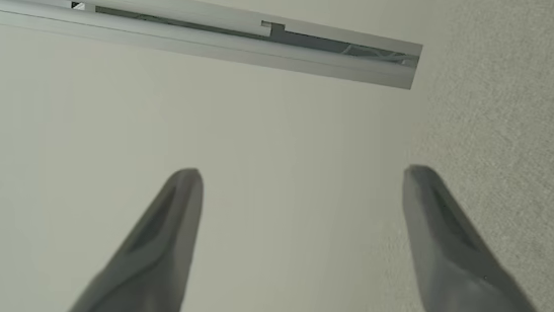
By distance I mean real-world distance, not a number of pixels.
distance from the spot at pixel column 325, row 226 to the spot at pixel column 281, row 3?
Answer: 14.2 inches
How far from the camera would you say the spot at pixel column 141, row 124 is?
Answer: 29.9 inches
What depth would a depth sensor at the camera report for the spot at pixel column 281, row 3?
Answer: 27.6 inches
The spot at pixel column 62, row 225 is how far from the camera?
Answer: 32.1 inches
